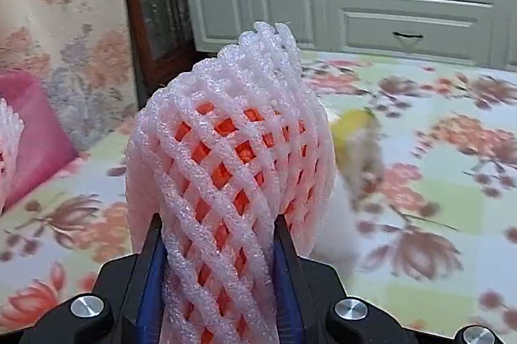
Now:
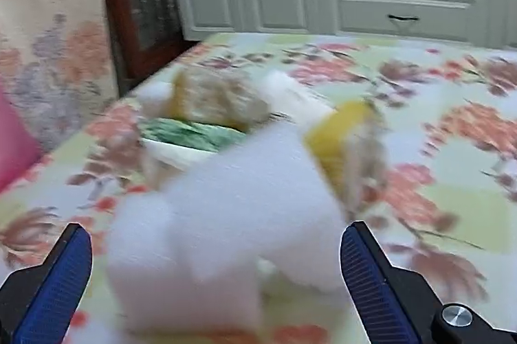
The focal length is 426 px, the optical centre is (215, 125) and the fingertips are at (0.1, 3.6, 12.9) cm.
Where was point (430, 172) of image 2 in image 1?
[419, 170]
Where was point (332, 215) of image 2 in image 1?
[337, 199]
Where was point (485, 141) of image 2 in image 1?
[467, 147]
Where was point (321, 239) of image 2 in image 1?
[326, 217]
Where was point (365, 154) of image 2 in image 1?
[365, 153]
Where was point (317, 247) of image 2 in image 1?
[323, 224]
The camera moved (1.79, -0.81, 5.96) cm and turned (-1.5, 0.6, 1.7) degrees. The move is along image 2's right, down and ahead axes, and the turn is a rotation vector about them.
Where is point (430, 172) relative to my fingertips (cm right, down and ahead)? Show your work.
Same point in image 1: (419, 170)
Lens distortion: significant, but it mostly cancels in the depth
With the camera's turn undone = (419, 170) rotated by (1.5, -0.6, -1.7) degrees = (414, 153)
Parallax in y = 153 - 172 = -19 px
Pixels from centre = 153 - 125 = 28 px
Depth = (focal length × move down - pixels from centre × move ahead) / parallax = (426 × (-0.81) - 28 × 5.96) / (-19) = (-345.06 - 166.88) / (-19) = -511.94 / (-19) = 26.9 cm
Right of the camera ≈ 15.0 cm
Down from the camera ≈ 3.3 cm
From the fingertips = (right, down, depth) - fingertips = (15.0, 3.3, 26.9) - (0.1, 3.6, 12.9) = (14.9, -0.3, 14.0) cm
Is that point where the fingertips would close? no
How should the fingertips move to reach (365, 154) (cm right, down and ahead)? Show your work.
Same point in image 1: (365, 153)
Lens distortion: small
With the camera's turn undone = (365, 153) rotated by (1.5, -0.6, -1.7) degrees = (360, 137)
Parallax in y = 137 - 154 = -17 px
Pixels from centre = 137 - 125 = 12 px
Depth = (focal length × move down - pixels from centre × move ahead) / parallax = (426 × (-0.81) - 12 × 5.96) / (-17) = (-345.06 - 71.52) / (-17) = -416.58 / (-17) = 24.5 cm
Right of the camera ≈ 9.0 cm
Down from the camera ≈ 1.8 cm
From the fingertips = (right, down, depth) - fingertips = (9.0, 1.8, 24.5) - (0.1, 3.6, 12.9) = (8.9, -1.8, 11.6) cm
Is that point where the fingertips would close? no
